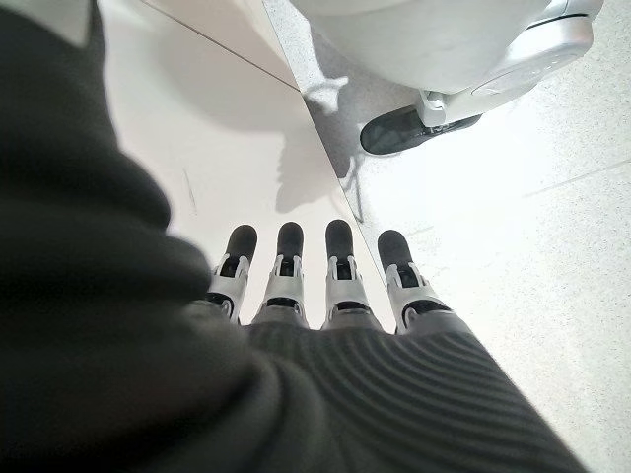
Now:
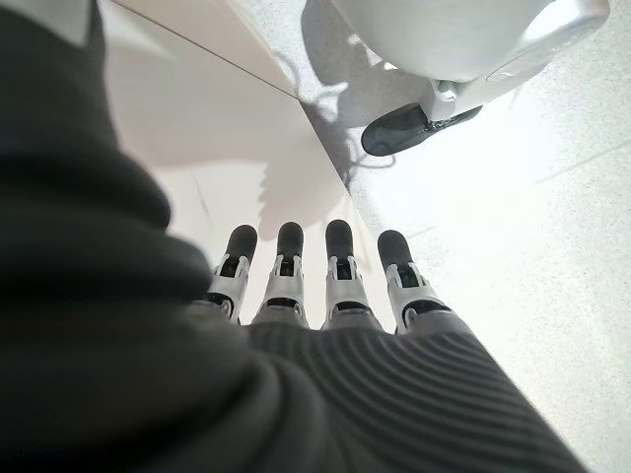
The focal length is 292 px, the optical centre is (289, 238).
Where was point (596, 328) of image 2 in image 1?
[570, 341]
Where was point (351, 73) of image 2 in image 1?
[356, 70]
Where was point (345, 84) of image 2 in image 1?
[346, 78]
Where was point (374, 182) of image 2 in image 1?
[370, 181]
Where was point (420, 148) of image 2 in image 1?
[417, 150]
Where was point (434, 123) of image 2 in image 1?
[431, 128]
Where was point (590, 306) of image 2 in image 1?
[565, 320]
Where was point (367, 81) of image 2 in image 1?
[371, 79]
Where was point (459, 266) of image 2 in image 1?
[444, 270]
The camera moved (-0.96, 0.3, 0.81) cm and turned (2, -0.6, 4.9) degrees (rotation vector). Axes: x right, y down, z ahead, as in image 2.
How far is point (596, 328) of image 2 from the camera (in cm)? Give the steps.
Same point in image 1: (570, 341)
Lens distortion: too large to triangulate
Estimated depth ~ 45.6 cm
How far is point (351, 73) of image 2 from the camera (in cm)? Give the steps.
Same point in image 1: (356, 70)
Lens distortion: small
Corrected for the turn = (356, 70) rotated by (-2, 0.6, -4.9) degrees = (344, 78)
Disparity in x = 344 - 351 = -7 px, too small to triangulate
Estimated depth ~ 49.3 cm
